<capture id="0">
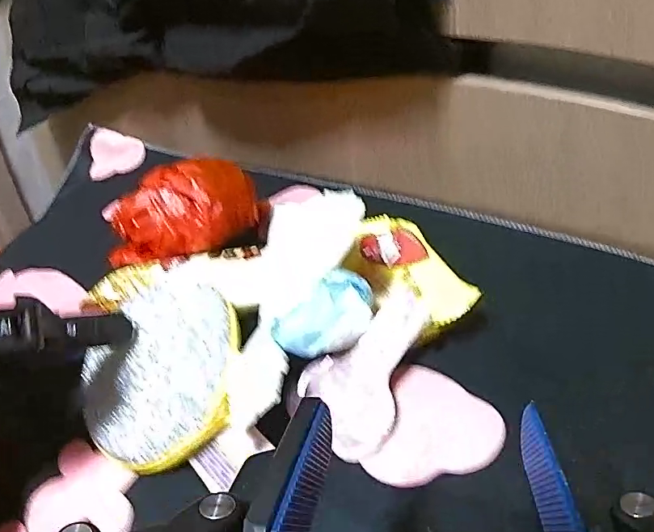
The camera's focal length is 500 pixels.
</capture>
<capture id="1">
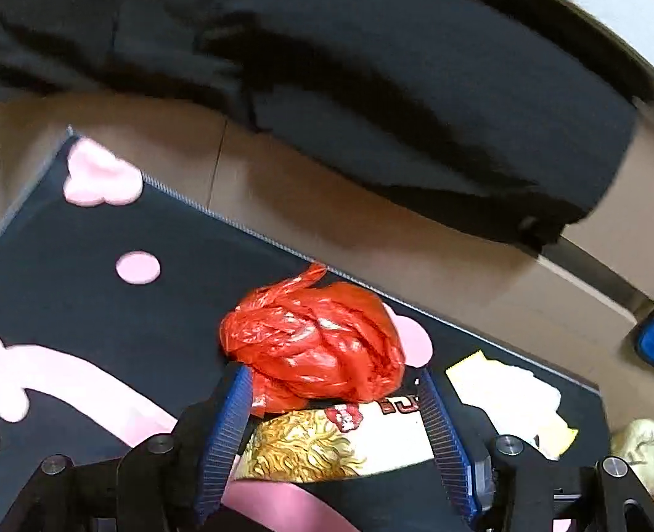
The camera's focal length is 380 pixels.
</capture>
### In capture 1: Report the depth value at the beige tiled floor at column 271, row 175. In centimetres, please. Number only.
31.3

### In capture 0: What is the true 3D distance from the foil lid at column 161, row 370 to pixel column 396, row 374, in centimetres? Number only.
11.9

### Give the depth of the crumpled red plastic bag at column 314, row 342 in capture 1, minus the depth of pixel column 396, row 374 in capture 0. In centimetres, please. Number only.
-4.2

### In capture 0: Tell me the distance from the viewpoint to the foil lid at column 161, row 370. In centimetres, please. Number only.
24.0

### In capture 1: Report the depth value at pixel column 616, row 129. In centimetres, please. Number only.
19.7

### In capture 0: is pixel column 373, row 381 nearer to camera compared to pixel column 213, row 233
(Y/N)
Y

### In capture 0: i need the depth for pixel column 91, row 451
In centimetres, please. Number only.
24.3

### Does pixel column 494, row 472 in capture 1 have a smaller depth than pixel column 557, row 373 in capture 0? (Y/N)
Y

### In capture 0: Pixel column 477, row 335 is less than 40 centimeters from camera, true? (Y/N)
Y

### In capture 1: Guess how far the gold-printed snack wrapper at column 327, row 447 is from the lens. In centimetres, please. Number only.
18.2

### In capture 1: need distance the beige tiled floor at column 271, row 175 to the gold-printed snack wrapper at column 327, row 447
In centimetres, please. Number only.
22.0

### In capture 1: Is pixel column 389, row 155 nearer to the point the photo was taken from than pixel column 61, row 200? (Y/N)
Y

